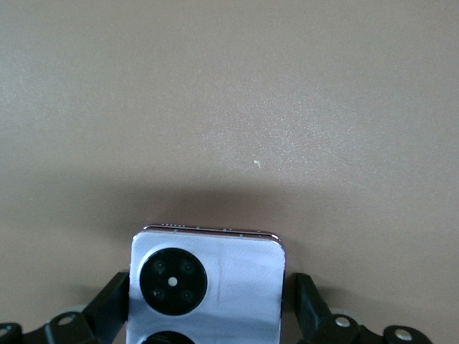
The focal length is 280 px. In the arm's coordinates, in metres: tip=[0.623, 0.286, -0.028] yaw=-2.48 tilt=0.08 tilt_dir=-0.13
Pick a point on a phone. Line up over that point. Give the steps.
Phone: pixel (206, 286)
Spot straight below the gripper: (214, 280)
Error right in the picture ≈ 0.001 m
Error up in the picture ≈ 0.013 m (measured in the arm's xy plane; from this camera angle, the point appears below the landing spot)
Picture right, in the arm's axes = (cos(yaw), sin(yaw)) = (cos(-2.48), sin(-2.48)) = (-0.789, -0.614)
Picture up, in the arm's axes = (-sin(yaw), cos(yaw)) = (0.614, -0.789)
Move = error right × picture right + error up × picture up = 0.001 × (-0.789, -0.614) + 0.013 × (0.614, -0.789) = (0.007, -0.011) m
New position = tip + move = (0.623, 0.286) + (0.007, -0.011) = (0.630, 0.275) m
Distance to move = √(0.007² + (-0.011)²) = 0.013 m
Lined up before moving (within 0.02 m)? 0.013 < 0.02, so yes
